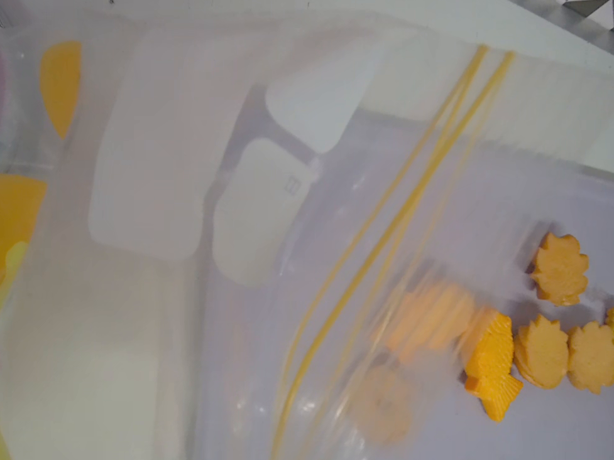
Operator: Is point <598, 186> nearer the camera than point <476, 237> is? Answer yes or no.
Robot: no
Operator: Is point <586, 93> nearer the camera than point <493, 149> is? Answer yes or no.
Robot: no
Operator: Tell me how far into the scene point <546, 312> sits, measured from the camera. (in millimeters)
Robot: 298
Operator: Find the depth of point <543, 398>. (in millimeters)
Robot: 291
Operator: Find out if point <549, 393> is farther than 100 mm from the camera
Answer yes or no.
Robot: yes
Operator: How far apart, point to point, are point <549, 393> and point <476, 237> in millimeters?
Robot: 106
